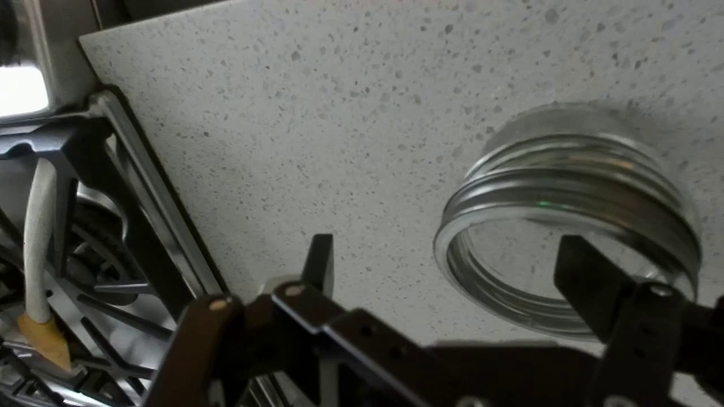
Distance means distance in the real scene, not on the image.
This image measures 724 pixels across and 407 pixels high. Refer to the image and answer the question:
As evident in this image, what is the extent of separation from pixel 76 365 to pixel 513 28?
21.88 inches

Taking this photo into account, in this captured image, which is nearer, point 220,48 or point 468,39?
point 468,39

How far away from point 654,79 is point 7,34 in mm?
348

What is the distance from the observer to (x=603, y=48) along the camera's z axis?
0.554 ft

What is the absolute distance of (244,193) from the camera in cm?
28.4

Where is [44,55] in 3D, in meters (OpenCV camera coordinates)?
(-0.191, -0.089, 0.248)

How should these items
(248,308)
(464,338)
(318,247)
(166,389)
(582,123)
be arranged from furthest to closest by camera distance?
(464,338)
(582,123)
(318,247)
(248,308)
(166,389)

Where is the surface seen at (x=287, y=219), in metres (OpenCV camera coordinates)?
(-0.054, 0.010, 0.286)

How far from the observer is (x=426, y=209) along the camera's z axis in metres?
0.24

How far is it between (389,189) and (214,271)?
18.9 centimetres

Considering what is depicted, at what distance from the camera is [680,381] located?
0.26 metres

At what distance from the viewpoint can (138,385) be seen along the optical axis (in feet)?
1.50

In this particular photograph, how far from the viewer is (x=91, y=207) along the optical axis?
1.232 feet

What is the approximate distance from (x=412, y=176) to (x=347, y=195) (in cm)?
4.5

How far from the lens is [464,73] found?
0.19 m

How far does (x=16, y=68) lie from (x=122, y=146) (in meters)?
0.07

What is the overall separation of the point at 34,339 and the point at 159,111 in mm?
329

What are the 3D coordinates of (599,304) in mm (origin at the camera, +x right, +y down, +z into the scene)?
(74, 31, 131)

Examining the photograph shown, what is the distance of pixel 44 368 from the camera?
1.871 feet

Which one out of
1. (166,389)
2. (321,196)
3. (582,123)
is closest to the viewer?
(166,389)

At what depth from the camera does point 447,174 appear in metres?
0.23

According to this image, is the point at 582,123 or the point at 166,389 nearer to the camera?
the point at 166,389
